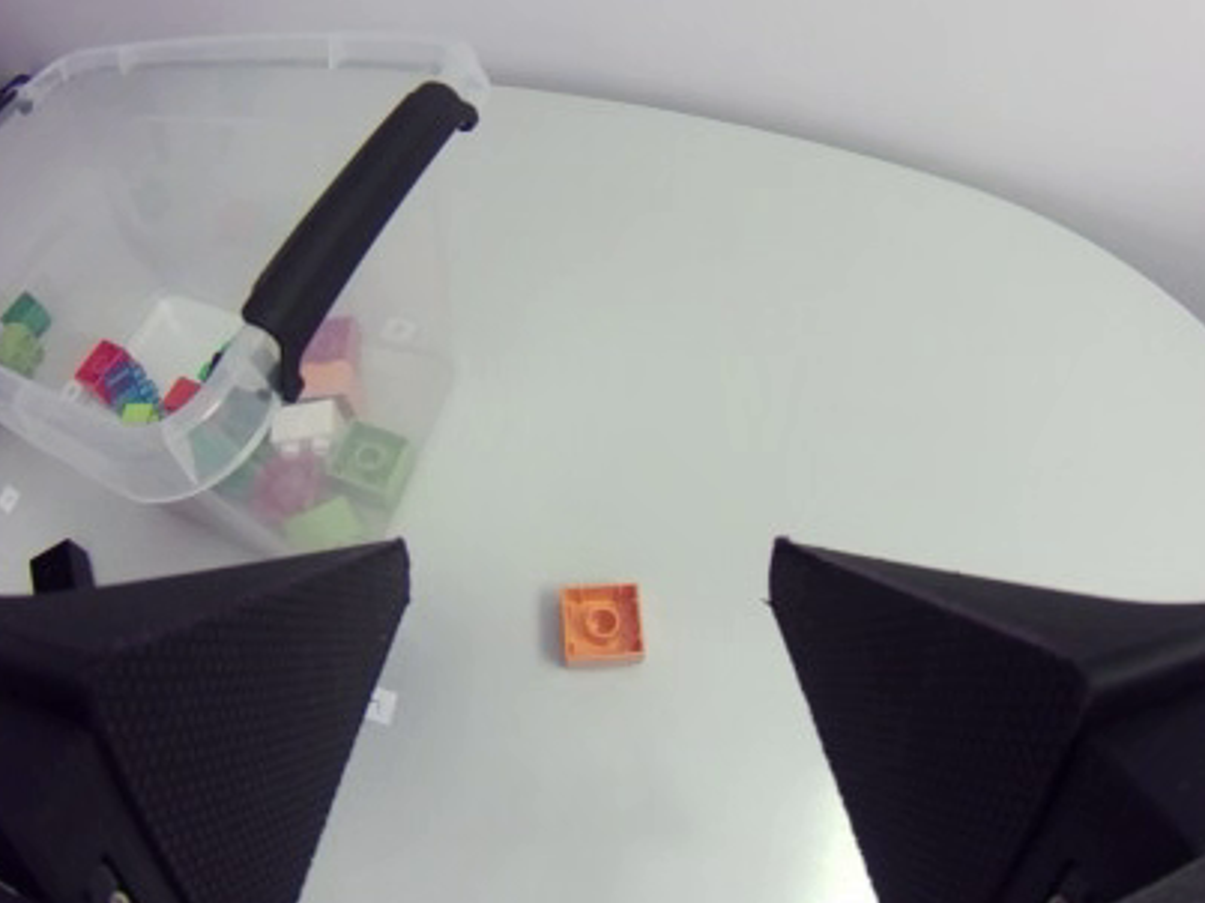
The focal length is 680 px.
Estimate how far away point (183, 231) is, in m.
0.338
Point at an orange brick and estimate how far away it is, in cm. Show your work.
Position in the image: (602, 623)
Opposite edges: (560, 624), (641, 624)
Size in pixels = 641 - 560 = 81 px
Real size ≈ 3.4 cm
Depth = focal length × real size / size in pixels = 680 × 3.4 / 81 = 28.5 cm
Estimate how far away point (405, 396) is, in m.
0.320
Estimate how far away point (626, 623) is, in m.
0.272
